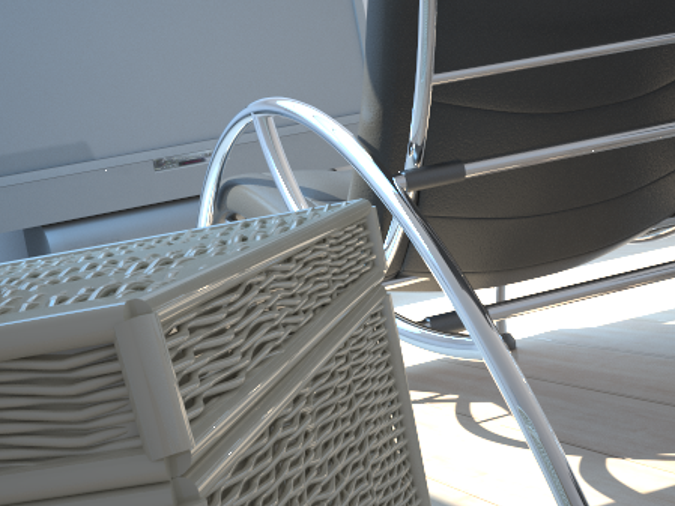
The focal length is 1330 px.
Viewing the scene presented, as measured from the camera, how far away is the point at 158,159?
16.3 feet

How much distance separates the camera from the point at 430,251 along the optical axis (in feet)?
5.54

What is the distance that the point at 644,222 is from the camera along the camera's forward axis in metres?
2.24

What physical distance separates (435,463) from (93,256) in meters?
1.19

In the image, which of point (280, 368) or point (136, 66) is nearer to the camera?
point (280, 368)

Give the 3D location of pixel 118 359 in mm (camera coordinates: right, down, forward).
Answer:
(-99, 48, 596)

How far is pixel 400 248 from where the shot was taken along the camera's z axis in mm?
2066

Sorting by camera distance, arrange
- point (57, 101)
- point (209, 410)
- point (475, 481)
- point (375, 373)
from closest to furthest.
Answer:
1. point (209, 410)
2. point (375, 373)
3. point (475, 481)
4. point (57, 101)

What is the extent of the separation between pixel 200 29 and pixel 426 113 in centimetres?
341

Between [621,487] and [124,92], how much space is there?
3347 mm

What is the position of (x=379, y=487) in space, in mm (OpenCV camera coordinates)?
(35, 197, 1123)

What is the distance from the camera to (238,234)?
1.02 m

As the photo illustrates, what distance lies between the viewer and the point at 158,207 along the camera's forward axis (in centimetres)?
500

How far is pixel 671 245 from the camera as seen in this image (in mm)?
4868

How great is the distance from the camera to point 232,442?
2.20ft

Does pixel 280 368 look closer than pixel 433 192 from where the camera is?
Yes

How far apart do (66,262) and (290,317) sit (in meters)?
0.35

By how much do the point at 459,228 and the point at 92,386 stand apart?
1.50m

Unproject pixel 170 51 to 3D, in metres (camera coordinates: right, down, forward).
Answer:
(-0.63, -0.76, 5.02)

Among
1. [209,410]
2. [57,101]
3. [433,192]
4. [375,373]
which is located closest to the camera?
[209,410]

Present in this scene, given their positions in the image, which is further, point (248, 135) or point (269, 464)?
point (248, 135)

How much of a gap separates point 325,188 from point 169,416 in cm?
191

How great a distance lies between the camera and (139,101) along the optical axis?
496 cm
